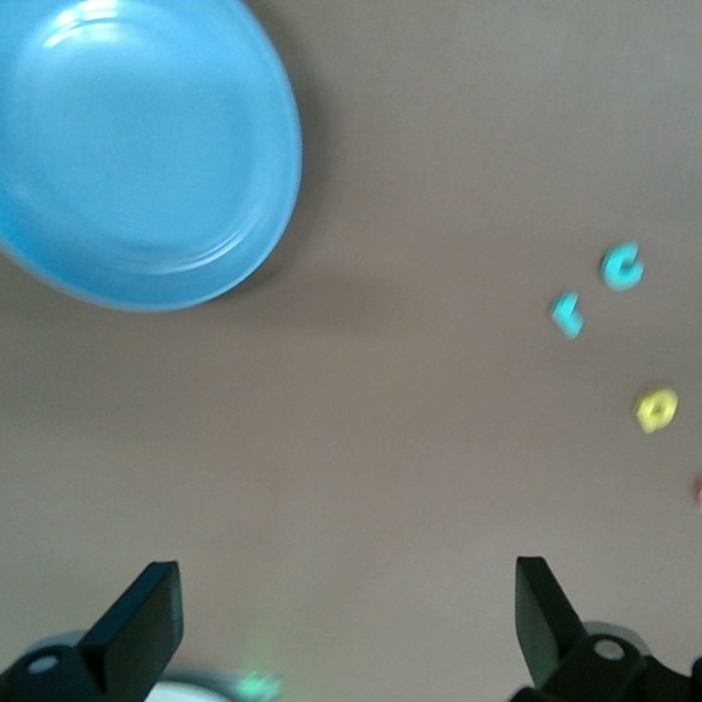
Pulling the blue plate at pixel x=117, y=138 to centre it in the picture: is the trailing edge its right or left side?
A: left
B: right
A
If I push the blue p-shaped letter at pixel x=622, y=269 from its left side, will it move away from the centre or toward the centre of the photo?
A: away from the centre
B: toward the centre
A
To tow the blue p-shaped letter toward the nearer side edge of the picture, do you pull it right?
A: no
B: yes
B
